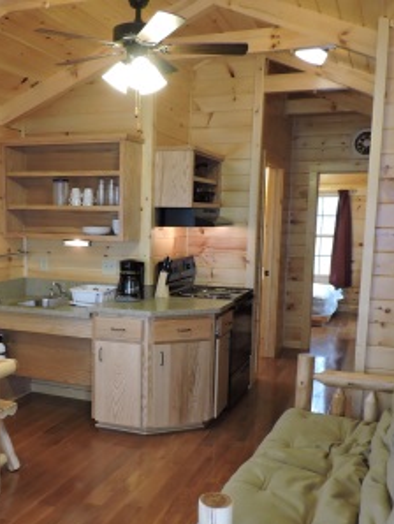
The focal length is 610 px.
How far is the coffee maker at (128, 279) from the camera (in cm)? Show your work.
Opposite edges: (130, 258), (130, 299)
Actual size ≈ 30.3 cm
Size in the image = 299 − 258 = 41 px
Depth = focal length × actual size / size in the image = 610 × 30.3 / 41 = 450.8 cm
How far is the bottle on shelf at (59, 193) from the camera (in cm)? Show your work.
Opposite edges: (61, 178), (61, 205)
Actual size ≈ 20.5 cm
Size in the image = 205 − 178 = 27 px
Depth = focal length × actual size / size in the image = 610 × 20.5 / 27 = 463.1 cm
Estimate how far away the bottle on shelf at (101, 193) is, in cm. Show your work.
Opposite edges: (101, 178), (101, 205)
Actual size ≈ 20.5 cm
Size in the image = 205 − 178 = 27 px
Depth = focal length × actual size / size in the image = 610 × 20.5 / 27 = 463.1 cm
